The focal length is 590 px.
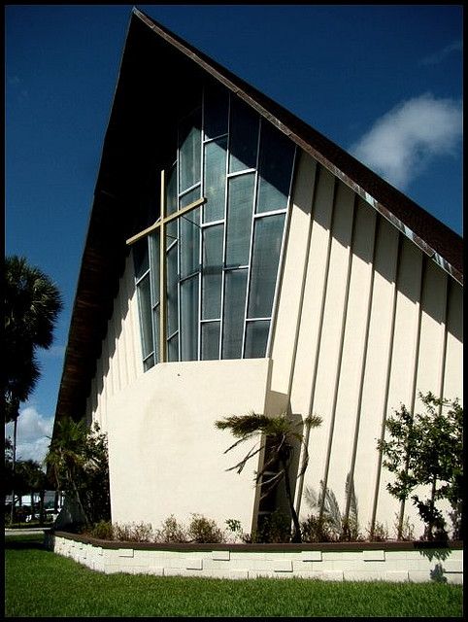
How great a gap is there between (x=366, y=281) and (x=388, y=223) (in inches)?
51.7

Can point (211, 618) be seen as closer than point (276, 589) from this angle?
Yes

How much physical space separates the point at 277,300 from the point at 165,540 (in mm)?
6044

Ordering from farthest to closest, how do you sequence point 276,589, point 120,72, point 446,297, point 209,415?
point 120,72
point 209,415
point 446,297
point 276,589

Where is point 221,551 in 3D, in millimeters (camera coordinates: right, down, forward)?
(-238, 4721, 11594)

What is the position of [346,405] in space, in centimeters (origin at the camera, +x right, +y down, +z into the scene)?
(237, 200, 1246)

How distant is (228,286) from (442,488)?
24.5ft

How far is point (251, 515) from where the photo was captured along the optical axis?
486 inches

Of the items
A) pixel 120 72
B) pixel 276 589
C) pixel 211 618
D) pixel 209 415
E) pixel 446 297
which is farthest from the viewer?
pixel 120 72

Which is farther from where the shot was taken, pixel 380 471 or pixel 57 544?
pixel 57 544

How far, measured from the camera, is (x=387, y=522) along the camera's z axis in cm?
1140

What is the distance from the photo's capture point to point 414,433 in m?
10.1

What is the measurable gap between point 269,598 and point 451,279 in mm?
6579

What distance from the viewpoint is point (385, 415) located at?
38.6 feet

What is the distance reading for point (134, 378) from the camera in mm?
19391

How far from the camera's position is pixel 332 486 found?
12.3 metres

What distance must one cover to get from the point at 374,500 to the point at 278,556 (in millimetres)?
2175

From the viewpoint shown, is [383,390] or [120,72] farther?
[120,72]

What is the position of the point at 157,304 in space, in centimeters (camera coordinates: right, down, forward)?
(-233, -19, 1806)

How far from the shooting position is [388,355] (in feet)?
39.3

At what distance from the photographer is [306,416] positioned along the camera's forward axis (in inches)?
513

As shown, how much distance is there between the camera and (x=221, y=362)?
536 inches

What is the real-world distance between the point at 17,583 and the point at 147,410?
4604 millimetres
